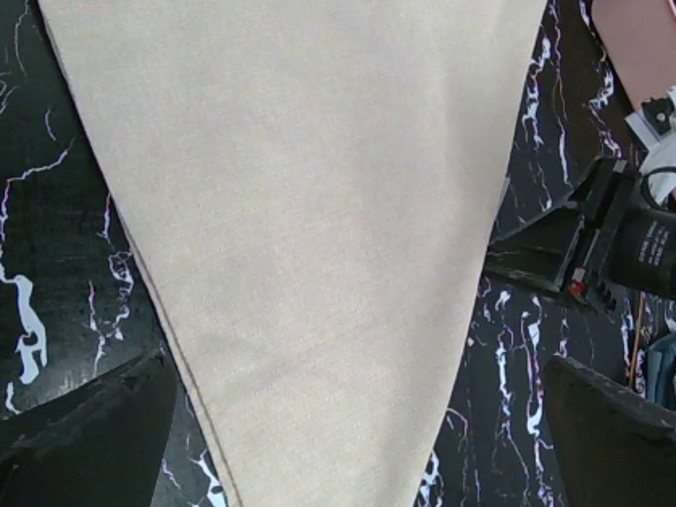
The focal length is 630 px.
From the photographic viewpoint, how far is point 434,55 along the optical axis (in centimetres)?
49.9

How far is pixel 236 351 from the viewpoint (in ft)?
1.216

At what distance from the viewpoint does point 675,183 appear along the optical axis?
1.482ft

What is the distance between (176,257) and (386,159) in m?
0.175

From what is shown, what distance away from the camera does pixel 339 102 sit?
0.439 meters

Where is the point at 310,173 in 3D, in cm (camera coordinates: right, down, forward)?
(-1.8, -5.2, 41.8)

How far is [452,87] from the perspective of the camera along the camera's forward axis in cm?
50.7

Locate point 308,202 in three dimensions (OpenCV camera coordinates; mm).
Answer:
(-19, -33, 414)

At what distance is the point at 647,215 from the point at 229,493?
0.320 m

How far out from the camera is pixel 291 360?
15.39 inches

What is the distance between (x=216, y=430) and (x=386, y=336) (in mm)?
136

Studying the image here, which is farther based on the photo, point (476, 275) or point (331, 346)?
point (476, 275)

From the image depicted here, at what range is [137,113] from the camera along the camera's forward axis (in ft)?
1.168

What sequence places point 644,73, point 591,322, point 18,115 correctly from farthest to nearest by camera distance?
1. point 644,73
2. point 591,322
3. point 18,115

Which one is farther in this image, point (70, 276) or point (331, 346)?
point (331, 346)

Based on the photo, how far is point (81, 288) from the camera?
32.9 centimetres

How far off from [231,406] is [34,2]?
23.8 cm

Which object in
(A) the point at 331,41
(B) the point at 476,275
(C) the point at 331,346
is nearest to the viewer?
(C) the point at 331,346

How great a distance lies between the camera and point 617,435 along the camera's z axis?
103mm

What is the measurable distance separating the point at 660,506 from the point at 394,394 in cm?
35.1

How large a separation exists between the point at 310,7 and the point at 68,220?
0.719 feet

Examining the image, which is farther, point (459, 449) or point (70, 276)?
point (459, 449)

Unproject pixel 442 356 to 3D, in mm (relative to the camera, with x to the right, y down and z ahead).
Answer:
(78, 76, 463)
